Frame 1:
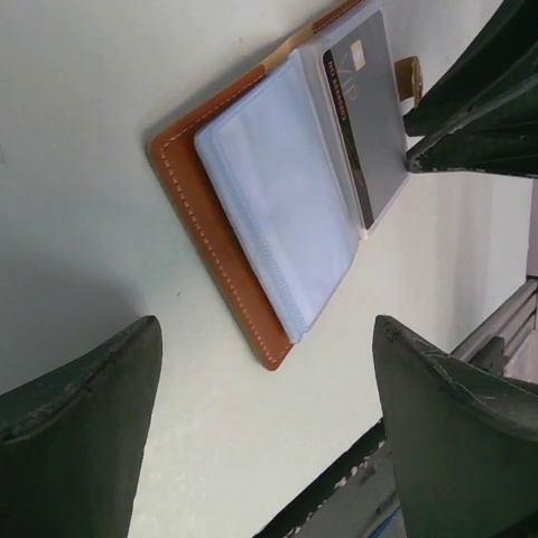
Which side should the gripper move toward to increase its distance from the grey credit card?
left
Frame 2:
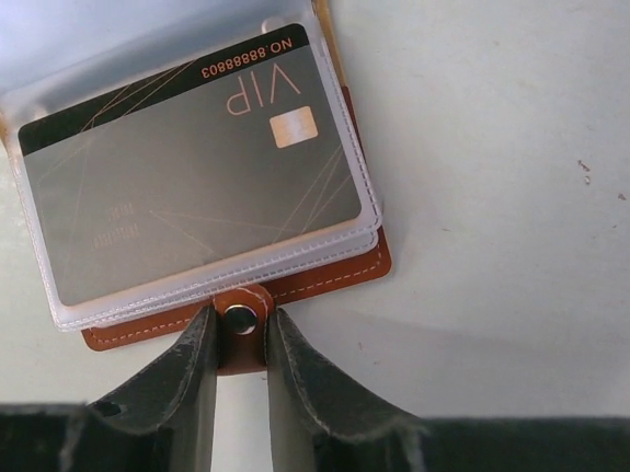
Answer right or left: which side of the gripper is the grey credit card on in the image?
left
